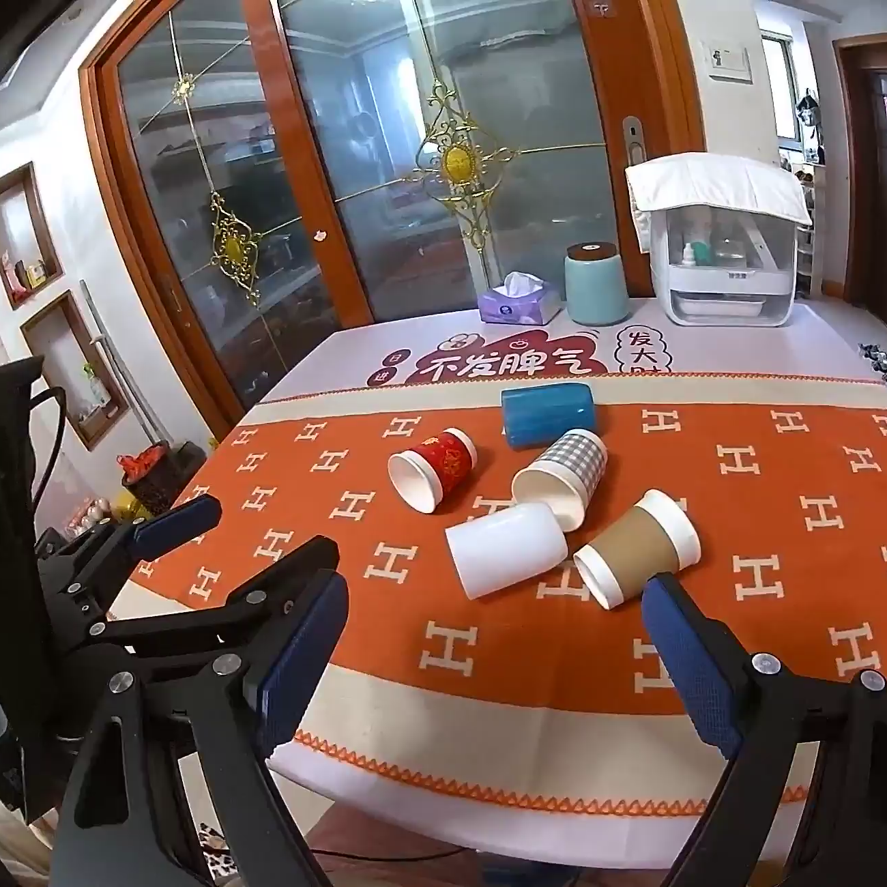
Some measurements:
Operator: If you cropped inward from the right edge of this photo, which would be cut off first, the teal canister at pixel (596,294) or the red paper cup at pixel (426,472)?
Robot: the teal canister
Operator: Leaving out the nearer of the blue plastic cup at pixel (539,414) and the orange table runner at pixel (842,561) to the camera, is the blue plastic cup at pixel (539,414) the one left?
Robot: yes
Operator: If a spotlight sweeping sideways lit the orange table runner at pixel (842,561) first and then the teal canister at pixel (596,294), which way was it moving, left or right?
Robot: left
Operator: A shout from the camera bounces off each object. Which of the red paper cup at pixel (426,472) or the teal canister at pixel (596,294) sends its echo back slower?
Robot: the teal canister
